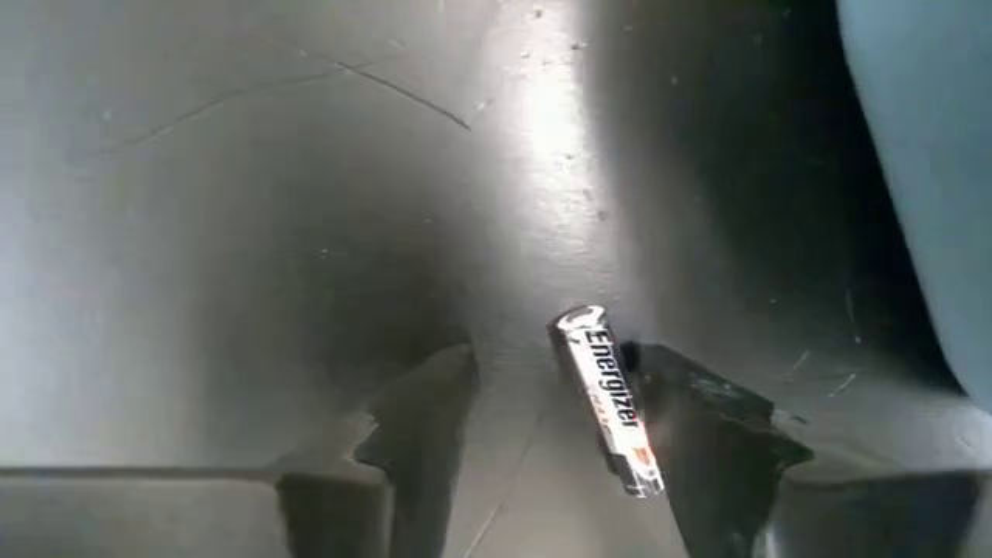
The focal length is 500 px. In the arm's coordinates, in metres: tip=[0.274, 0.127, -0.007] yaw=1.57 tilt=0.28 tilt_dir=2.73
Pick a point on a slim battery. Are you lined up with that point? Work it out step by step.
Slim battery: pixel (583, 340)
Where the gripper would land: (546, 361)
Error right in the picture ≈ 0.007 m
Error up in the picture ≈ 0.005 m
Picture right, in the arm's axes = (cos(yaw), sin(yaw)) = (cos(1.57), sin(1.57)) = (0.001, 1.000)
Picture up, in the arm's axes = (-sin(yaw), cos(yaw)) = (-1.000, 0.001)
Move = error right * picture right + error up * picture up = 0.007 * (0.001, 1.000) + 0.005 * (-1.000, 0.001) = (-0.005, 0.007) m
Target = tip + move = (0.274, 0.127) + (-0.005, 0.007) = (0.269, 0.134) m
Distance to move = sqrt((-0.005)^2 + 0.007^2) = 0.009 m
Lined up (within 0.02 m)? 0.009 < 0.02, so yes
